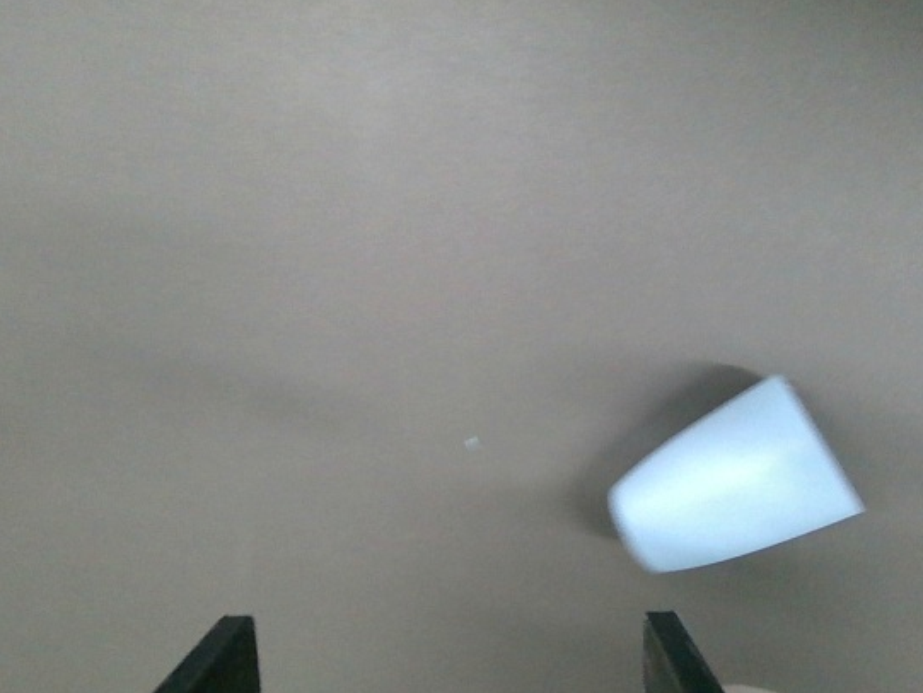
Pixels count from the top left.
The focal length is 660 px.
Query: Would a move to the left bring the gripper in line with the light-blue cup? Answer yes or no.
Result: No
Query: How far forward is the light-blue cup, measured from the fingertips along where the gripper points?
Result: It's 152 mm.
